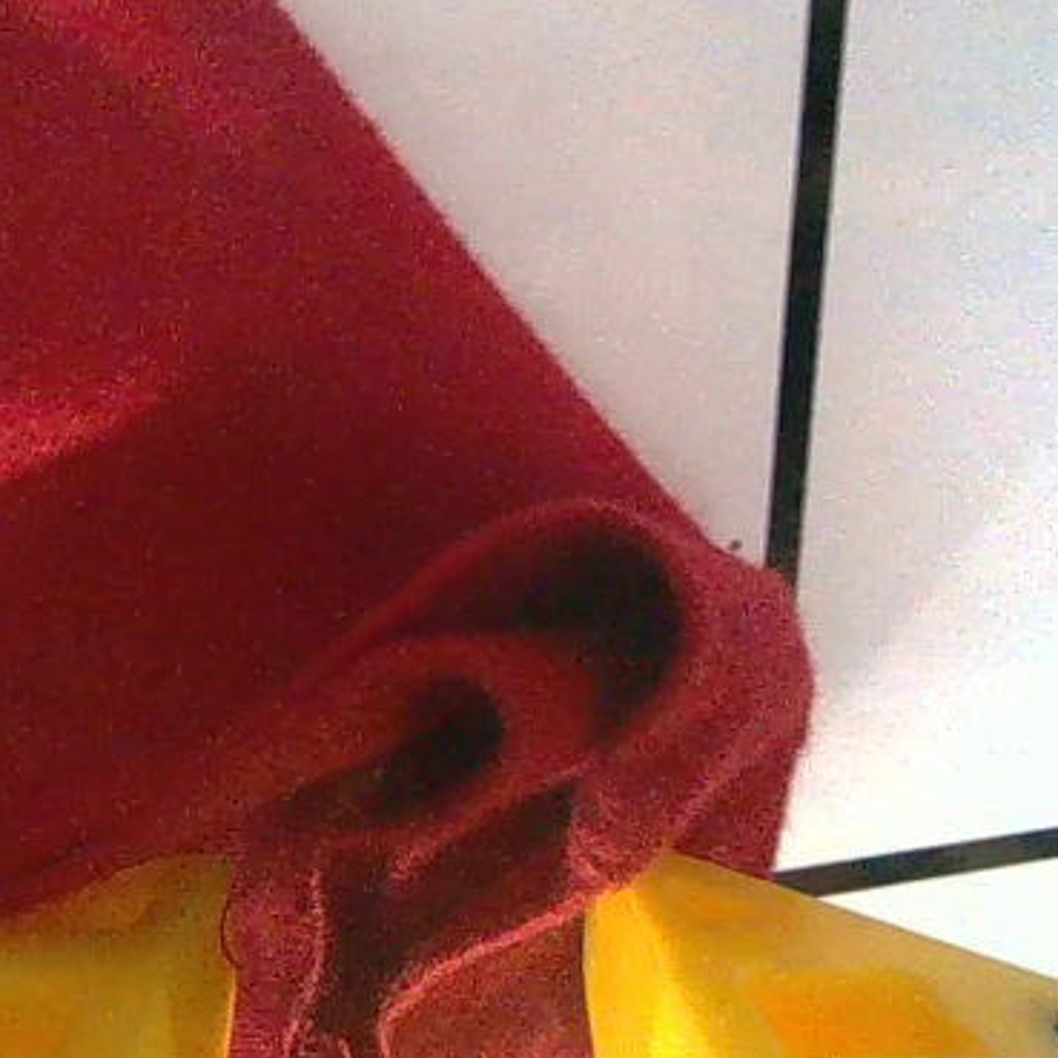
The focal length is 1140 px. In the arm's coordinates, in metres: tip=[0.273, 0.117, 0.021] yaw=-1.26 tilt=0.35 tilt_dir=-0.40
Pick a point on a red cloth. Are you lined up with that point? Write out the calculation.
Red cloth: at (27, 477)
Spot straight below the gripper: (411, 909)
Gap right in the picture ≈ -0.027 m
Gap up in the picture ≈ 0.037 m
Picture right, in the arm's axes = (cos(yaw), sin(yaw)) = (cos(-1.26), sin(-1.26)) = (0.306, -0.952)
Picture up, in the arm's axes = (-sin(yaw), cos(yaw)) = (0.952, 0.306)
Move = gap right · picture right + gap up · picture up = -0.027 · (0.306, -0.952) + 0.037 · (0.952, 0.306) = (0.027, 0.037) m
New position = tip + move = (0.273, 0.117) + (0.027, 0.037) = (0.300, 0.154) m
Length of the move = √(0.027² + 0.037²) = 0.046 m
Lined up (within 0.02 m)? 0.046 ≥ 0.02, so no
